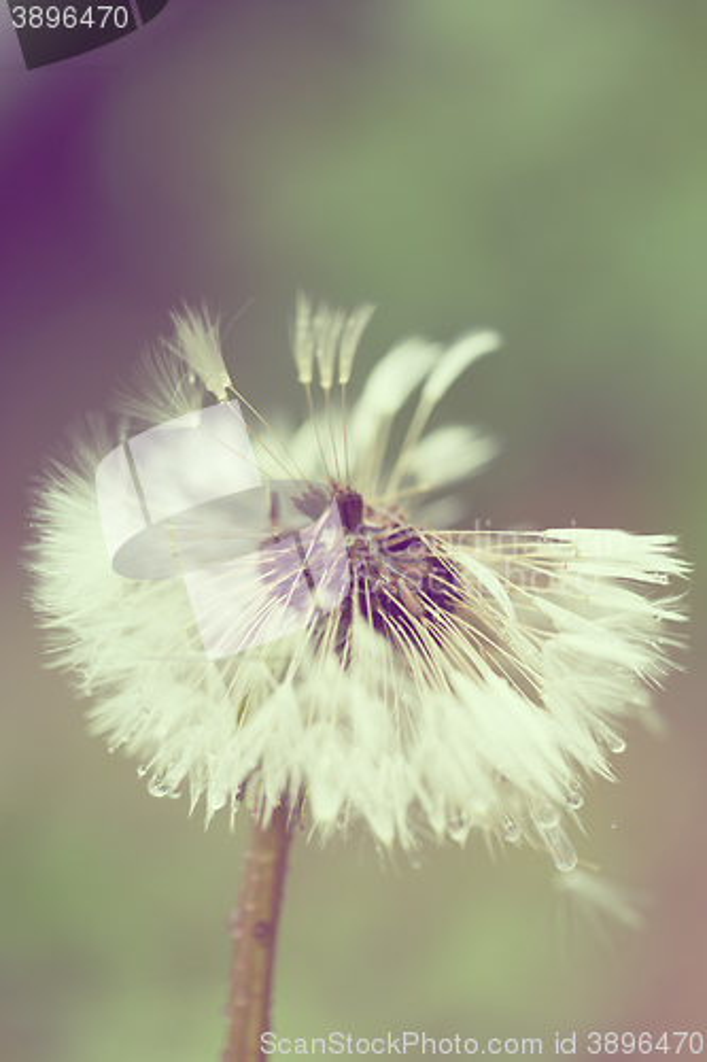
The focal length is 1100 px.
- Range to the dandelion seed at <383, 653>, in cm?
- About 7.0 centimetres from the camera.
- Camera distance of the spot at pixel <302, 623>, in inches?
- About 2.8 inches from the camera.
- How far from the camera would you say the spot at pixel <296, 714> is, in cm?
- Roughly 6.6 centimetres.
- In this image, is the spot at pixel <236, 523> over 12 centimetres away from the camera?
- Nope
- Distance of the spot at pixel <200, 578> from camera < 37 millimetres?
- Nope
